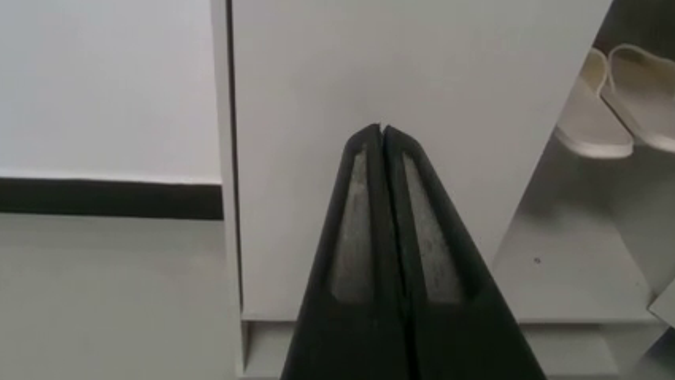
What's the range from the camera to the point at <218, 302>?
73.8 cm.
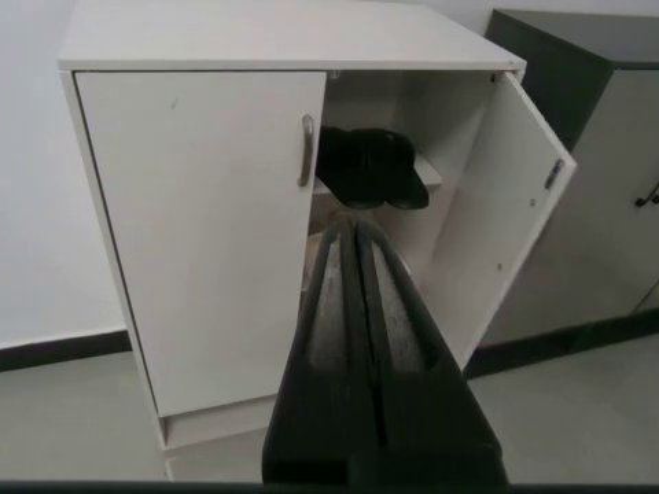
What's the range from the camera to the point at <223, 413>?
97.0 cm.
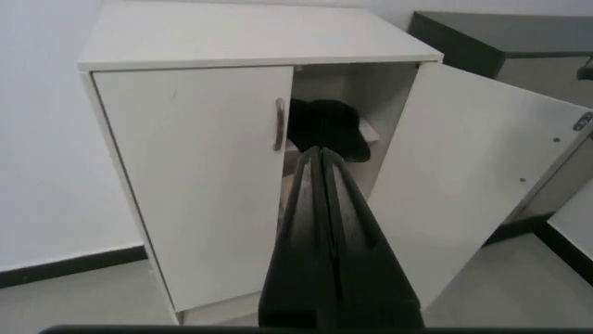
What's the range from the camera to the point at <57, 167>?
72.6 cm.
